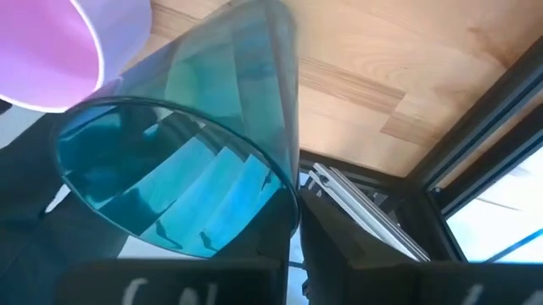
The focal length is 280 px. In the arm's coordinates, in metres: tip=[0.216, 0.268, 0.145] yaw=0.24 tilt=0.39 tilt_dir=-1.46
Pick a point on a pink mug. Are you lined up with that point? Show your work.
Pink mug: pixel (72, 41)
Where the gripper would land: (295, 44)
Error right in the picture ≈ -0.165 m
Error up in the picture ≈ 0.010 m
Picture right, in the arm's axes = (cos(yaw), sin(yaw)) = (cos(0.24), sin(0.24)) = (0.971, 0.238)
Picture up, in the arm's axes = (-sin(yaw), cos(yaw)) = (-0.238, 0.971)
Move = error right * picture right + error up * picture up = -0.165 * (0.971, 0.238) + 0.010 * (-0.238, 0.971) = (-0.163, -0.030) m
New position = tip + move = (0.216, 0.268) + (-0.163, -0.030) = (0.053, 0.238) m
Length of the move = sqrt((-0.163)^2 + (-0.030)^2) = 0.166 m
Lined up (within 0.02 m)? 0.166 >= 0.02, so no
